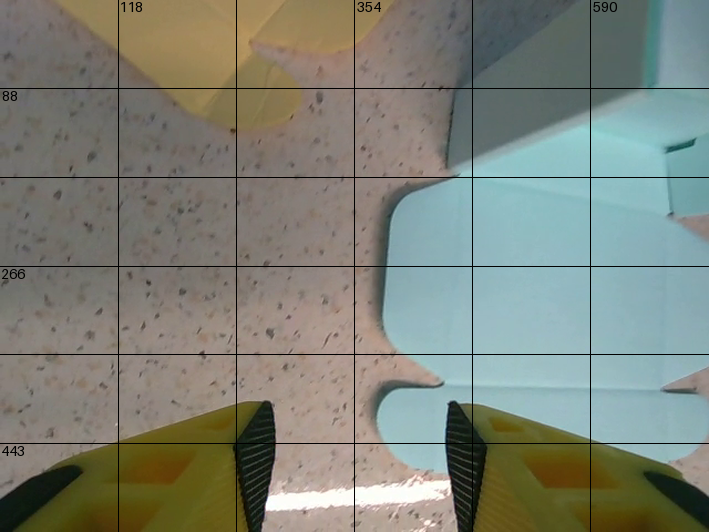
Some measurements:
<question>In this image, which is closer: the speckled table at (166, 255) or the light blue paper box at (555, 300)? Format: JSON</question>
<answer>{"estimate": "speckled table"}</answer>
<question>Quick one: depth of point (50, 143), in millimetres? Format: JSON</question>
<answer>{"estimate_mm": 159}</answer>
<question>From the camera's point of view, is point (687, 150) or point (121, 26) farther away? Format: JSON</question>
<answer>{"estimate": "point (687, 150)"}</answer>
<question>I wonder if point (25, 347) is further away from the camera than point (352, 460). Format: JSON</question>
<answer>{"estimate": false}</answer>
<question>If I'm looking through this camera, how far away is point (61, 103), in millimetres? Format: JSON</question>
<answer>{"estimate_mm": 161}</answer>
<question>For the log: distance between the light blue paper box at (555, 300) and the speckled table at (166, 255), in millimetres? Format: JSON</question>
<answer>{"estimate_mm": 189}</answer>
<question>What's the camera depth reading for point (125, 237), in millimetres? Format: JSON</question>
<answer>{"estimate_mm": 166}</answer>
